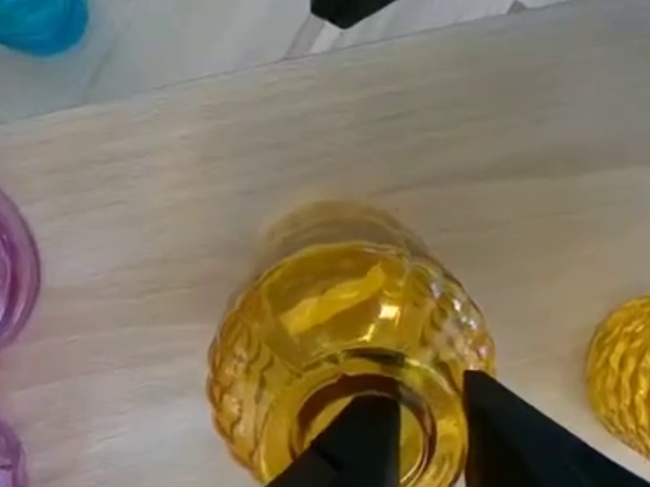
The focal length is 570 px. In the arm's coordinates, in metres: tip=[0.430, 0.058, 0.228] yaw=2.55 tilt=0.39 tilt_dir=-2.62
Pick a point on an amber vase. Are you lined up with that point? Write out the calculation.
Amber vase: at (341, 379)
Spot straight below the gripper: (434, 396)
Error right in the image ≈ -0.018 m
Error up in the image ≈ 0.005 m
Image right, in the arm's axes = (cos(yaw), sin(yaw)) = (cos(2.55), sin(2.55)) = (-0.830, 0.558)
Image up, in the arm's axes = (-sin(yaw), cos(yaw)) = (-0.558, -0.830)
Move = error right × image right + error up × image up = -0.018 × (-0.830, 0.558) + 0.005 × (-0.558, -0.830) = (0.012, -0.014) m
Goal = tip + move = (0.430, 0.058) + (0.012, -0.014) = (0.442, 0.044) m
Length of the move = √(0.012² + (-0.014)²) = 0.018 m
Lined up (within 0.02 m)? 0.018 < 0.02, so yes
